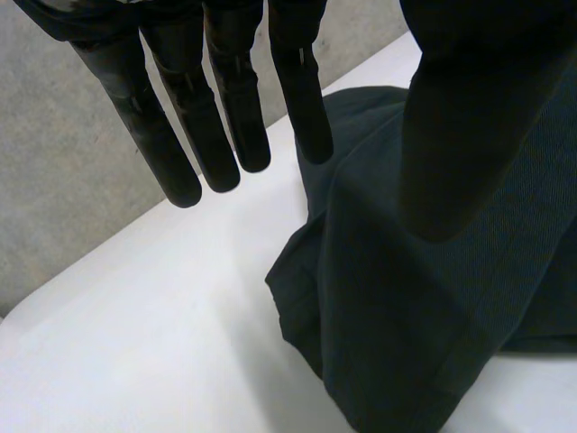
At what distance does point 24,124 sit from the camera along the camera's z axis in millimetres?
551

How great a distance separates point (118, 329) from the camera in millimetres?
378

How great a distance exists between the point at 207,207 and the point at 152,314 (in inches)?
7.88

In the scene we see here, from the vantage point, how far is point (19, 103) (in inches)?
21.27

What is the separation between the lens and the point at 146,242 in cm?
54.2

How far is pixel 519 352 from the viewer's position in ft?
0.61

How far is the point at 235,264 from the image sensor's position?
365mm

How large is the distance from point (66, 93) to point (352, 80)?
19.60 inches

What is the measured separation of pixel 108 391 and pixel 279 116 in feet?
1.87

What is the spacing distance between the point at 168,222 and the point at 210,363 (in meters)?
0.34

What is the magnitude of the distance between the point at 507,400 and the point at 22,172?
0.69 meters

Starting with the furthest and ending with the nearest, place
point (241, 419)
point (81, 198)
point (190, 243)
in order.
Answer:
point (81, 198) > point (190, 243) > point (241, 419)

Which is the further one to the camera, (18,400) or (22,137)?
(22,137)

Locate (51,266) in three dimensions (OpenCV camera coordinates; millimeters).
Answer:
(-426, 84, 629)

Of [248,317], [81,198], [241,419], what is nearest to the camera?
[241,419]

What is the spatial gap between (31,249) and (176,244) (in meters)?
0.32

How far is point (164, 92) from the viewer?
618 mm

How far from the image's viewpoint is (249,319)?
0.956 ft

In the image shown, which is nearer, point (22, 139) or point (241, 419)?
point (241, 419)

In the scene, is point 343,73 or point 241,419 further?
point 343,73

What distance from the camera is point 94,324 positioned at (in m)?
0.41

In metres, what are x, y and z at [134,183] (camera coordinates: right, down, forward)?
(-0.283, -0.066, 0.647)

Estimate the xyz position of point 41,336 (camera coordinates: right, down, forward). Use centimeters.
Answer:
(-32.5, 15.4, 46.0)
